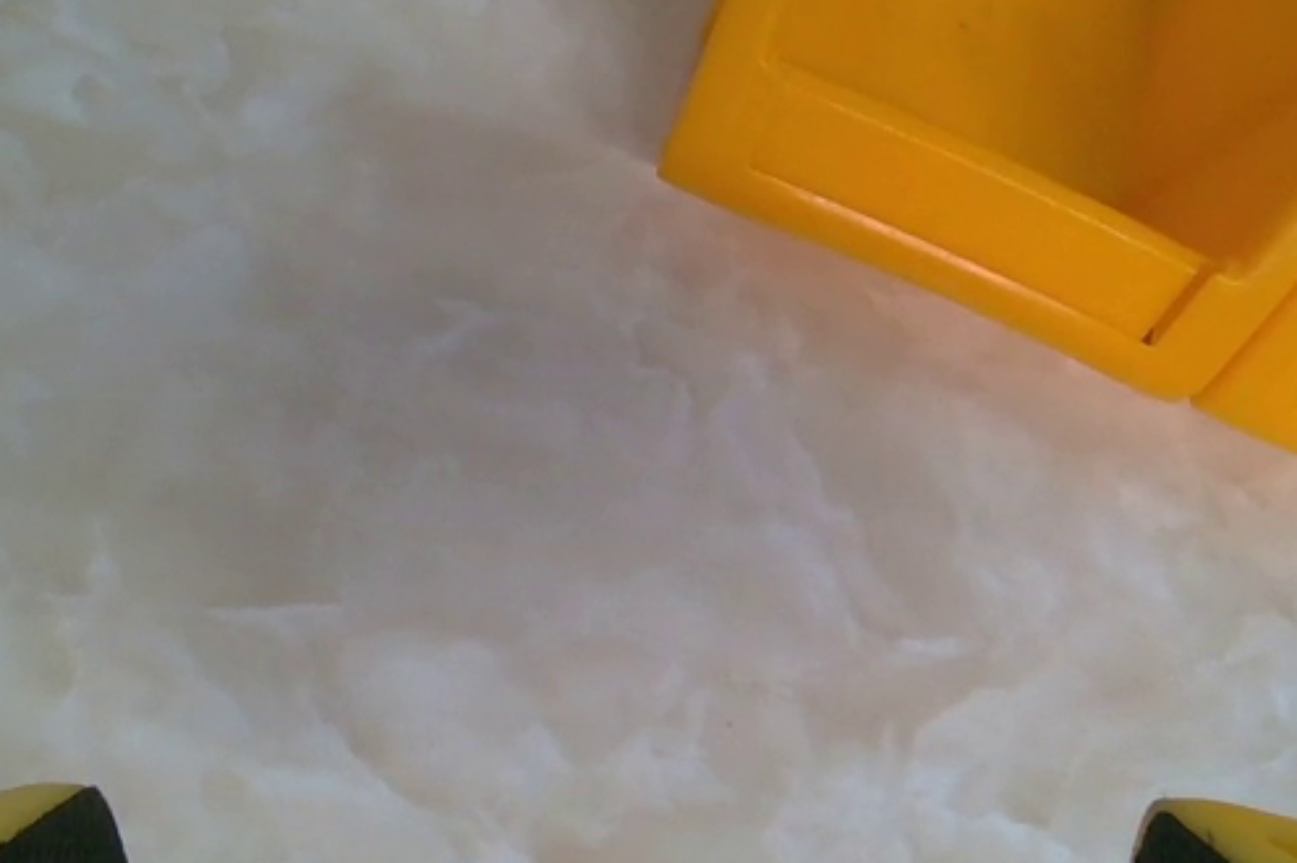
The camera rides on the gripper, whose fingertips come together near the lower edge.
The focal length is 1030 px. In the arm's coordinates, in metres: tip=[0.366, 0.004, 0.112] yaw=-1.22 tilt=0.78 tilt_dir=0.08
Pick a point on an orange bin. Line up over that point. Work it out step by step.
Orange bin: pixel (1081, 79)
Spot straight below the gripper: (474, 810)
Offset right in the image ≈ 0.145 m
Offset up in the image ≈ 0.178 m
Image right, in the arm's axes = (cos(yaw), sin(yaw)) = (cos(-1.22), sin(-1.22)) = (0.344, -0.939)
Image up, in the arm's axes = (-sin(yaw), cos(yaw)) = (0.939, 0.344)
Move = offset right * image right + offset up * image up = 0.145 * (0.344, -0.939) + 0.178 * (0.939, 0.344) = (0.217, -0.075) m
New position = tip + move = (0.366, 0.004) + (0.217, -0.075) = (0.583, -0.071) m
Distance to move = sqrt(0.217^2 + (-0.075)^2) = 0.230 m
Lined up to begin with (within 0.02 m)? 0.230 >= 0.02, so no
